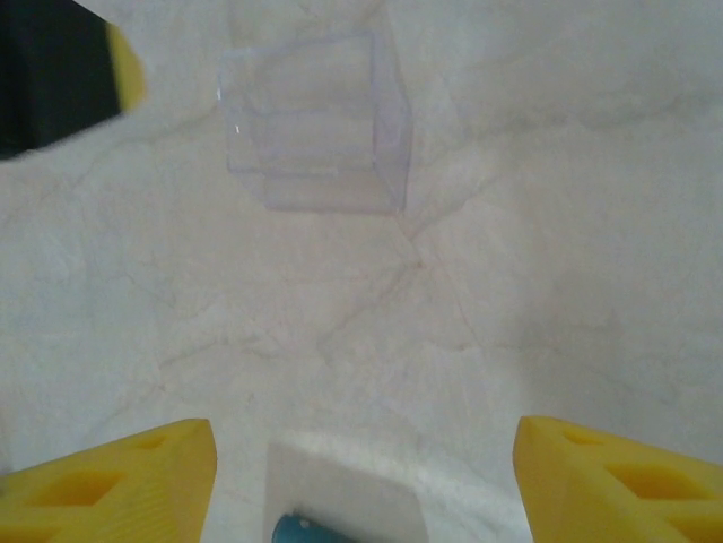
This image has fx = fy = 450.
From where the picture was taken, the spot at pixel (667,484) is about 0.07 m away.
Judging by eye, the spot at pixel (460,484) is 0.25 m from the camera.
A string stretched from the spot at pixel (667,484) to the spot at pixel (51,358) would measure 0.50 m.
How much farther the spot at pixel (51,358) is than the spot at pixel (217,525) from the camera: 0.09 m.
The distance between the lens and the spot at pixel (302,475) is 0.30 m.
